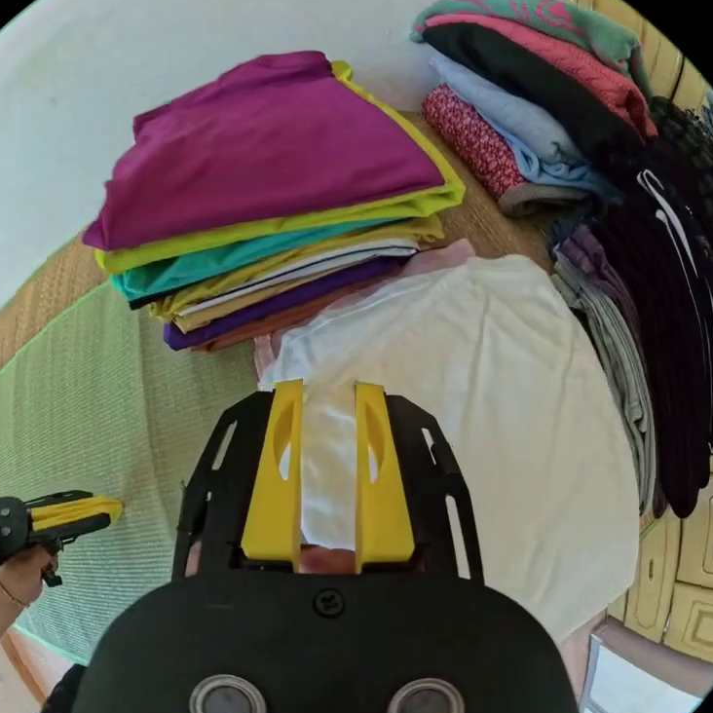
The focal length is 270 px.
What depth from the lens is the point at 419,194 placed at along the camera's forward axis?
1.047 ft

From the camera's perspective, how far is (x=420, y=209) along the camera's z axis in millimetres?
342

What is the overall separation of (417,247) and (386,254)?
1.99 inches

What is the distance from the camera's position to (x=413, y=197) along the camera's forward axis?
0.325 metres

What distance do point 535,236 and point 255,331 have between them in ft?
1.981

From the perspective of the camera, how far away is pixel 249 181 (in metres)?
0.258

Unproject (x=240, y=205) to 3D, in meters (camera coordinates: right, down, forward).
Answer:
(-0.119, -0.165, 0.252)

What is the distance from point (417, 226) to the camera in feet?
1.262

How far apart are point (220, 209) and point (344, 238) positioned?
0.558ft

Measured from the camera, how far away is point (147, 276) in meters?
0.265

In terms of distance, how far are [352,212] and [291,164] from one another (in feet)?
0.306

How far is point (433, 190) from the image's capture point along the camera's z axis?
31.8cm

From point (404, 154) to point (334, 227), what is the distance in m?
0.138

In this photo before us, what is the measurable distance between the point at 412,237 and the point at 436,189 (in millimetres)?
87

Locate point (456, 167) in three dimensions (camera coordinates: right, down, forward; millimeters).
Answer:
(255, -477, 578)

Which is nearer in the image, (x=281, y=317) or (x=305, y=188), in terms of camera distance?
(x=305, y=188)

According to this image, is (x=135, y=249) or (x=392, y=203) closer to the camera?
(x=135, y=249)

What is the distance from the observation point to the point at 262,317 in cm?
40.7

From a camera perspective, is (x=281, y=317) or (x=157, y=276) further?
(x=281, y=317)

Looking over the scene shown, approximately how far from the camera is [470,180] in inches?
22.11

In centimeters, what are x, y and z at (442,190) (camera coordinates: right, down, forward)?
(11.7, -22.2, 32.3)
